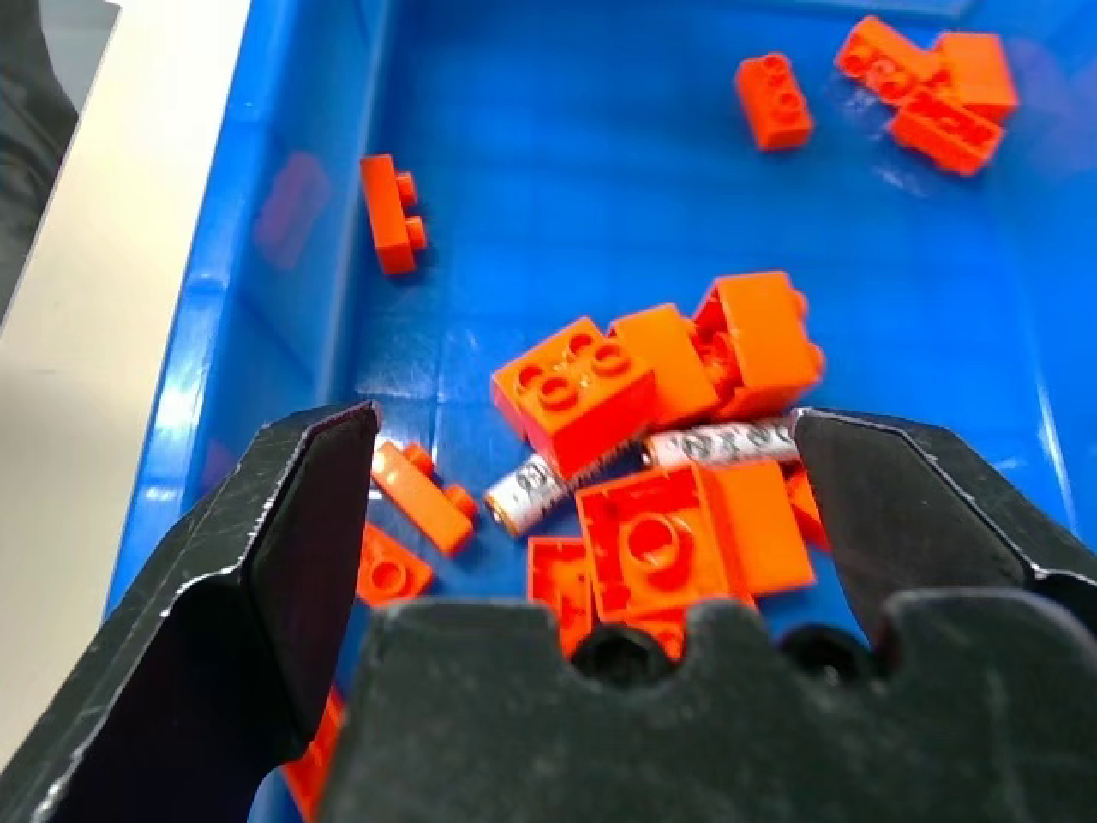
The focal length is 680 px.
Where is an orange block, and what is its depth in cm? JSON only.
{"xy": [767, 86], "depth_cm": 21.9}
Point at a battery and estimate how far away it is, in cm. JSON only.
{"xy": [722, 444], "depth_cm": 16.9}
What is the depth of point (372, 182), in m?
0.187
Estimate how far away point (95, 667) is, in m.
0.053
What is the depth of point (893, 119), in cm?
22.7
